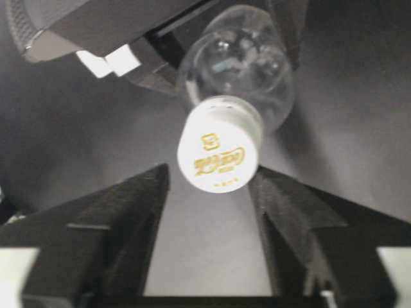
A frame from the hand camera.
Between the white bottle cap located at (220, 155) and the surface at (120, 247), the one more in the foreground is the surface at (120, 247).
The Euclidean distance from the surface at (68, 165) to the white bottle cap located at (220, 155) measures 286 mm.
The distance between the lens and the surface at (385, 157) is 350 mm.
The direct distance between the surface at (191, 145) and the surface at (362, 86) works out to 221 mm.
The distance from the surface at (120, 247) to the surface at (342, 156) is 290 mm.
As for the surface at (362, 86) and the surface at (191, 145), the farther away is the surface at (362, 86).
